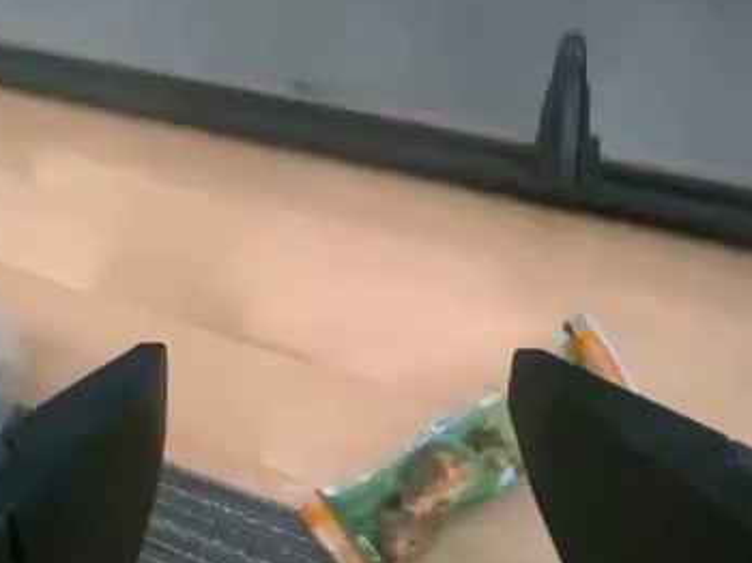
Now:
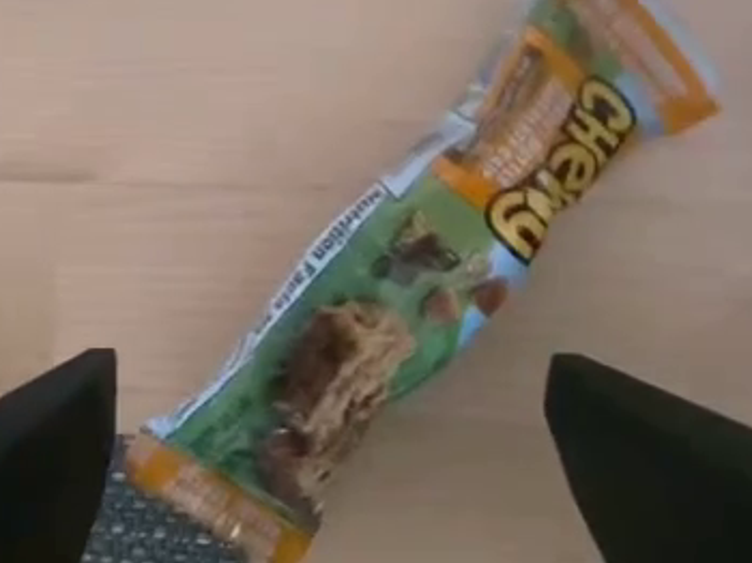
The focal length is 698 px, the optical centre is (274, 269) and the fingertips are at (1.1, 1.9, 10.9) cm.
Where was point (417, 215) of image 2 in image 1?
[491, 418]
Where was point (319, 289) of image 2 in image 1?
[435, 440]
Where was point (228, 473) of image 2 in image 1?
[355, 529]
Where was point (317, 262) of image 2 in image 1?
[436, 429]
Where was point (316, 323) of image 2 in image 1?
[430, 453]
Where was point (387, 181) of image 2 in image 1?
[478, 400]
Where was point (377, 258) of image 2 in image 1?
[467, 434]
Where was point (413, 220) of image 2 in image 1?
[489, 419]
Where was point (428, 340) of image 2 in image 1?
[484, 481]
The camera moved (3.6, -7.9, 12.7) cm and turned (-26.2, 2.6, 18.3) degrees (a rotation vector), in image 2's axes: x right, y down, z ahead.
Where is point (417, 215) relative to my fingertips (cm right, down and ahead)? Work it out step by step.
In image 1: (491, 418)
Lens distortion: small
Corrected for the turn = (491, 418) rotated by (26.2, -2.6, -18.3) degrees = (447, 25)
Parallax in y = 25 - 215 = -190 px
Pixels from centre = 25 - 269 = -244 px
Depth = (focal length · move down - pixels from centre · move ahead) / parallax = (698 · (-7.9) - (-244) · 12.7) / (-190) = (-5514.2 - (-3098.8)) / (-190) = -2415.4 / (-190) = 12.7 cm
Right of the camera = (x - centre x) · depth / focal length = (417 - 274) · 12.7 / 698 = 2.6 cm
Down from the camera = (y - centre y) · depth / focal length = (215 - 269) · 12.7 / 698 = -1.0 cm
Offset = (right, down, depth) - fingertips = (2.6, -1.0, 12.7) - (1.1, 1.9, 10.9) = (1.5, -2.9, 1.8) cm
Between the fingers? no
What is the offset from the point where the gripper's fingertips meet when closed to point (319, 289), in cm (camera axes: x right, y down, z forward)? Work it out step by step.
In image 1: (435, 440)
Lens distortion: small
Corrected for the turn = (435, 440) rotated by (26.2, -2.6, -18.3) degrees = (397, 66)
Parallax in y = 66 - 289 = -223 px
Pixels from centre = 66 - 269 = -203 px
Depth = (focal length · move down - pixels from centre · move ahead) / parallax = (698 · (-7.9) - (-203) · 12.7) / (-223) = (-5514.2 - (-2578.1)) / (-223) = -2936.1 / (-223) = 13.2 cm
Right of the camera = (x - centre x) · depth / focal length = (319 - 274) · 13.2 / 698 = 0.9 cm
Down from the camera = (y - centre y) · depth / focal length = (289 - 269) · 13.2 / 698 = 0.4 cm
Offset = (right, down, depth) - fingertips = (0.9, 0.4, 13.2) - (1.1, 1.9, 10.9) = (-0.2, -1.5, 2.3) cm
Between the fingers? no
